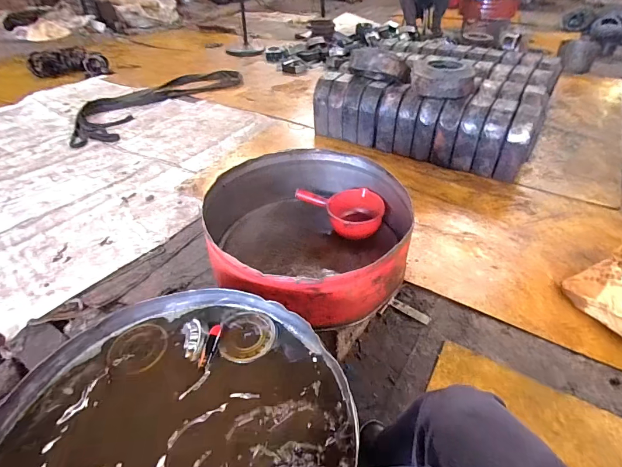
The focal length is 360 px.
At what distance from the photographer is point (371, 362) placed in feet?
3.189

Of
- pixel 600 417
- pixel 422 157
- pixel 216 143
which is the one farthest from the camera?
pixel 216 143

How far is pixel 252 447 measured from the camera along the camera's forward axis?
21.21 inches

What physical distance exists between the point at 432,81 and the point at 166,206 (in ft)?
4.132

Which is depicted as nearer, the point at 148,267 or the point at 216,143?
the point at 148,267

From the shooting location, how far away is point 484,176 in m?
1.596

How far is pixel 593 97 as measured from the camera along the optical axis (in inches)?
83.38

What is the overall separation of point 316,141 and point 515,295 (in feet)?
3.953

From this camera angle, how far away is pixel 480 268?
1.206m

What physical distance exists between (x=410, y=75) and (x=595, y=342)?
1.286 m

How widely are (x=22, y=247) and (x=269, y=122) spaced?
4.298 ft

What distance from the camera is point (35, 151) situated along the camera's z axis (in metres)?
1.790

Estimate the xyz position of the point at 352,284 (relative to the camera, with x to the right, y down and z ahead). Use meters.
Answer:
(0.088, 0.108, 0.766)

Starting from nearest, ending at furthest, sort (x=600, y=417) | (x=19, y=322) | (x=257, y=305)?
(x=257, y=305) → (x=600, y=417) → (x=19, y=322)

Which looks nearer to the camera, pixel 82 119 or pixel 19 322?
pixel 19 322

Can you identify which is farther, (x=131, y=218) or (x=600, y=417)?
(x=131, y=218)

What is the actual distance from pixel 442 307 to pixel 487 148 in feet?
2.666

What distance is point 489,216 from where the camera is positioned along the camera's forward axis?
1392mm

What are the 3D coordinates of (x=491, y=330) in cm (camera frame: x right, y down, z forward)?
(52.5, 28.2, 103.8)

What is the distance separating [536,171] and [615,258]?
0.638 metres

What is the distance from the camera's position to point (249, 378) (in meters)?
0.627

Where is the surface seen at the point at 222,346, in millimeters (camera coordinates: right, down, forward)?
(-167, 212, 675)

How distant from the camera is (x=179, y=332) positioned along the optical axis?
0.705 metres
